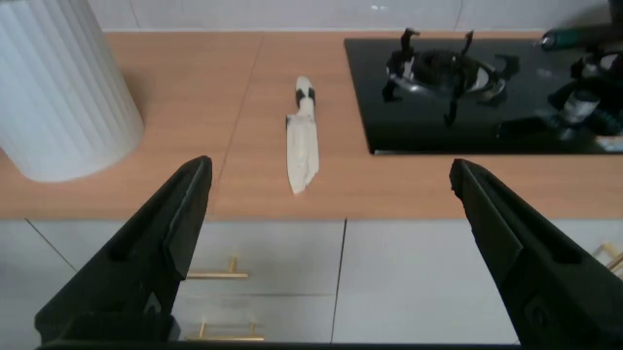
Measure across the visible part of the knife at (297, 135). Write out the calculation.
Physical span ≈ 4.1 cm
Edge pixels: (286, 135), (317, 135)
Span in the image = 317 - 286 = 31 px
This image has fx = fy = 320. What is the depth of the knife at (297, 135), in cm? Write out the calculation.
Depth = focal length · physical span / span in the image = 320 · 4.1 / 31 = 42.3 cm
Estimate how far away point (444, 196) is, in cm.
37.6
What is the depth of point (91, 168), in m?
0.39
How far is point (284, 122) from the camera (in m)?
0.47
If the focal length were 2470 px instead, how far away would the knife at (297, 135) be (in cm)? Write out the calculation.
Depth = focal length · physical span / span in the image = 2470 · 4.1 / 31 = 326.7 cm
